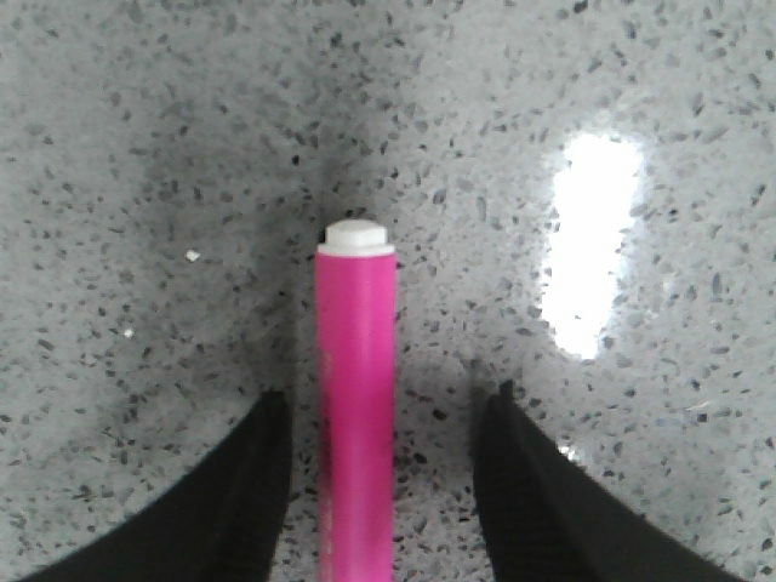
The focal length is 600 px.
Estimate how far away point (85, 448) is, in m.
0.14
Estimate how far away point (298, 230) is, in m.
0.13
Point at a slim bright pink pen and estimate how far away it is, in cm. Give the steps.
Position in the image: (357, 257)
Edges: (323, 400), (393, 400)
Span in the image = 393 - 323 = 70 px
Physical span ~ 1.4 cm
Depth = focal length * physical span / span in the image = 600 * 1.4 / 70 = 12.0 cm
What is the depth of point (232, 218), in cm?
13.0
